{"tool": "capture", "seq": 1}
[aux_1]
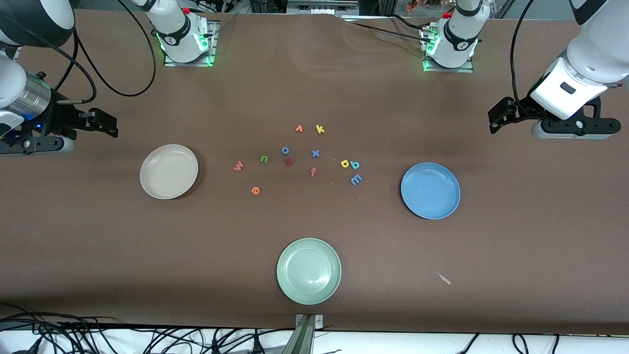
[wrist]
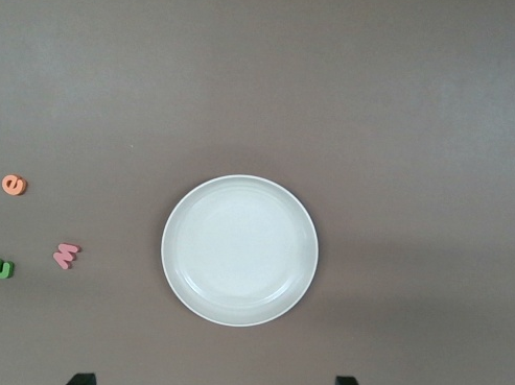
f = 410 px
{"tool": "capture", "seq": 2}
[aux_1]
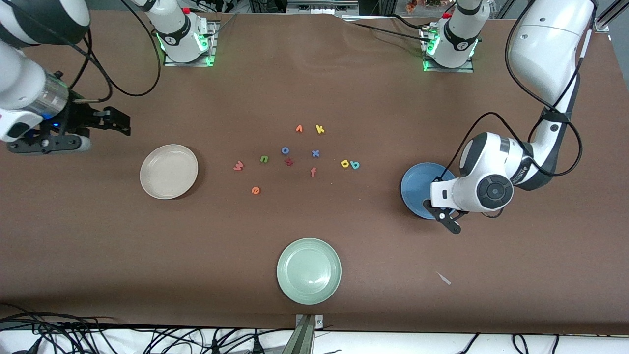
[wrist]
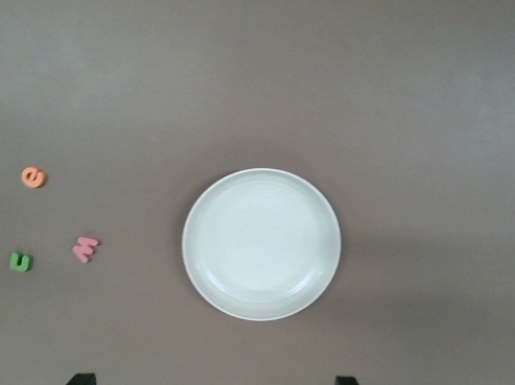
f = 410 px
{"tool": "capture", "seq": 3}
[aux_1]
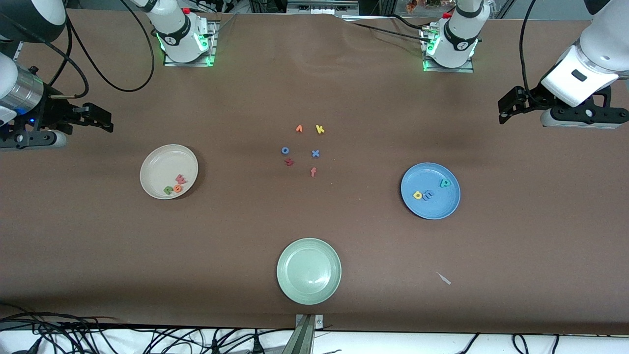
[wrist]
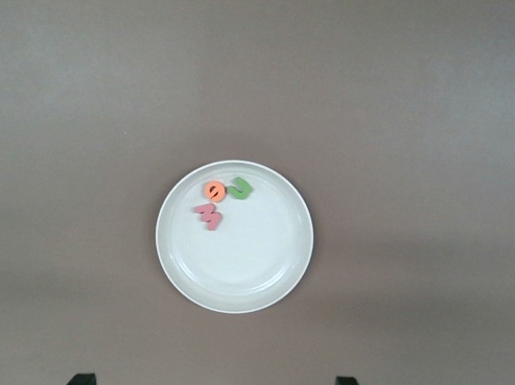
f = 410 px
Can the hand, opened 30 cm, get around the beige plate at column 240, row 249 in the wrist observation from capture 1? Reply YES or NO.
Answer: YES.
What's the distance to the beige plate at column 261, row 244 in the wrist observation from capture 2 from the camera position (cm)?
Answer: About 53 cm.
